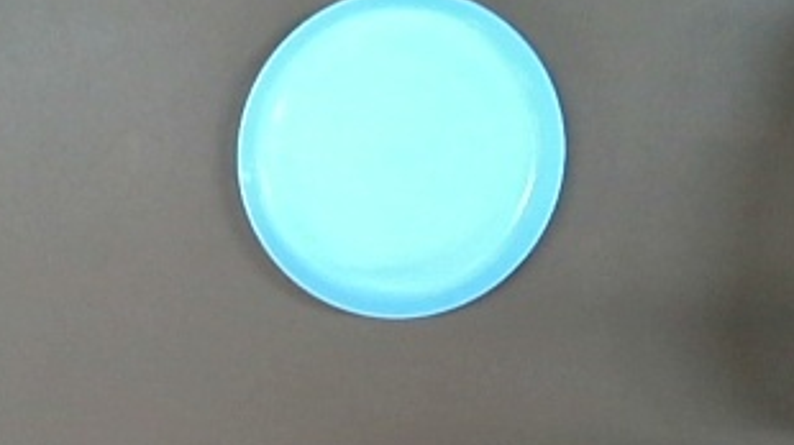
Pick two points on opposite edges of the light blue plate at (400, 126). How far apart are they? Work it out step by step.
True size ≈ 18.6 cm
Edges: (239, 153), (564, 153)
Apparent size = 564 - 239 = 325 px
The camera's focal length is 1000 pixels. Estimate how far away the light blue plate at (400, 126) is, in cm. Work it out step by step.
Depth = focal length * true size / apparent size = 1000 * 18.6 / 325 = 57.2 cm
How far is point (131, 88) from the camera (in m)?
0.587
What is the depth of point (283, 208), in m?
0.589
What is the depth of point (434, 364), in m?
0.611
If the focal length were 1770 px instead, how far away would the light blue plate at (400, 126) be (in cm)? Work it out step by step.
Depth = focal length * true size / apparent size = 1770 * 18.6 / 325 = 101.3 cm
